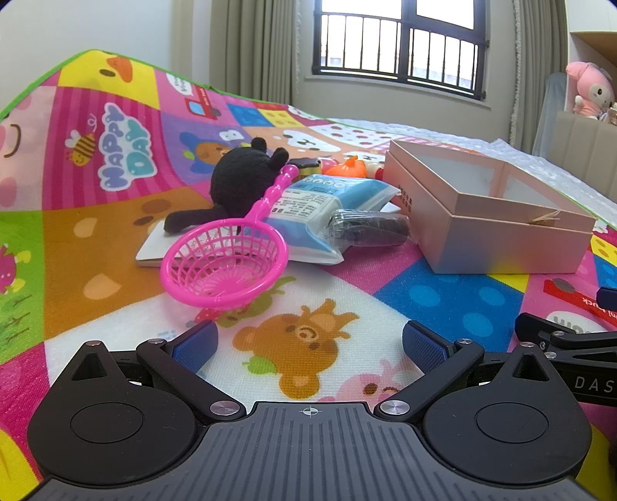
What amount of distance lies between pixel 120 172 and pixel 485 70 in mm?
2323

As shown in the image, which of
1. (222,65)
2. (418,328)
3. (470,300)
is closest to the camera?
(418,328)

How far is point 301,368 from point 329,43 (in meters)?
2.14

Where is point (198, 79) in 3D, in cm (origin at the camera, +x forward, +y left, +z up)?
(118.2, 56.6, 88.9)

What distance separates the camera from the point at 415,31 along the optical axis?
1.48 meters

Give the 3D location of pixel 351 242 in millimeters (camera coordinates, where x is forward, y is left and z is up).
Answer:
(193, -28, 9)

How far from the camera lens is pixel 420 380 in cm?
7.1

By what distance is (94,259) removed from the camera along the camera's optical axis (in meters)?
0.20

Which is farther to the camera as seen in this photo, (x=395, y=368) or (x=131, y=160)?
(x=131, y=160)

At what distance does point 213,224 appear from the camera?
18.4cm

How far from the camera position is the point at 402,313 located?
0.17 metres

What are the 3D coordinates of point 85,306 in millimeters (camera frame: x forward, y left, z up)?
(149, 151, -34)

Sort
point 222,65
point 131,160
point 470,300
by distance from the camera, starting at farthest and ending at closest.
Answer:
1. point 222,65
2. point 131,160
3. point 470,300

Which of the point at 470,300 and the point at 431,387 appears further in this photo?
the point at 470,300

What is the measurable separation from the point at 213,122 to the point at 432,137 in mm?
772

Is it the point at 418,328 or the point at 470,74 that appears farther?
the point at 470,74

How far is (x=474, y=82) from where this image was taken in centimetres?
158.9

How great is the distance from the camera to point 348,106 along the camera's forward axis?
1786 millimetres

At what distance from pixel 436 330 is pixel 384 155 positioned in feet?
1.49

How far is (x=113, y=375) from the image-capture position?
0.06m

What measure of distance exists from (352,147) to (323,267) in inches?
17.62

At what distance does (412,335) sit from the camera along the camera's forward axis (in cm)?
12.4

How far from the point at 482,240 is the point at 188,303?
201 millimetres
